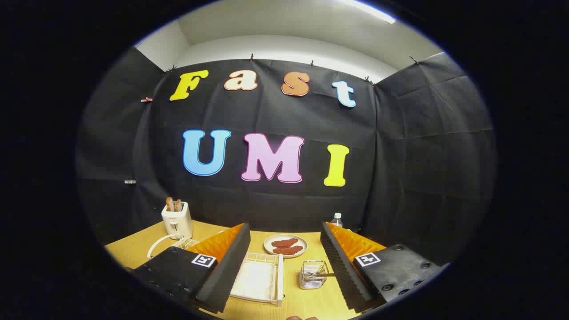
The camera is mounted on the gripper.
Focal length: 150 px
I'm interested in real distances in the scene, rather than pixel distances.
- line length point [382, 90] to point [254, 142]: 113 cm
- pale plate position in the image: [286, 246]
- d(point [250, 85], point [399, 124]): 106 cm
